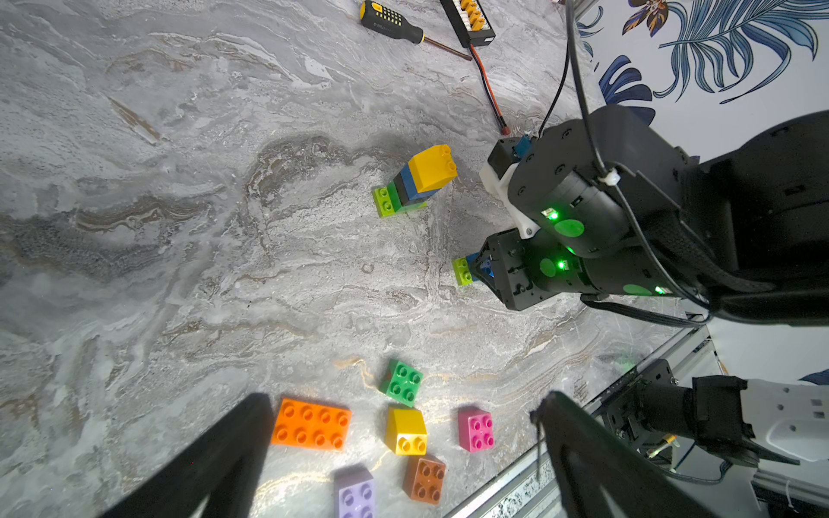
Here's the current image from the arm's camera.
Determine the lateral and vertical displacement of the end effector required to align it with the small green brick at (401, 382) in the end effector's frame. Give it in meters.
Shift 0.006m left and 0.158m down.
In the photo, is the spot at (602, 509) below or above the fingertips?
The spot at (602, 509) appears below the fingertips in the photo.
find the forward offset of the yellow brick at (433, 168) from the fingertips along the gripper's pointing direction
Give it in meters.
Around 0.217m to go.
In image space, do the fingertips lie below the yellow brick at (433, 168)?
Yes.
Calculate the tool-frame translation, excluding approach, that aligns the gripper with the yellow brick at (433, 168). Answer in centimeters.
You'd move 2.4cm right and 2.4cm up.
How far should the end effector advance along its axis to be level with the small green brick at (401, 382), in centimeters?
About 13.9cm.
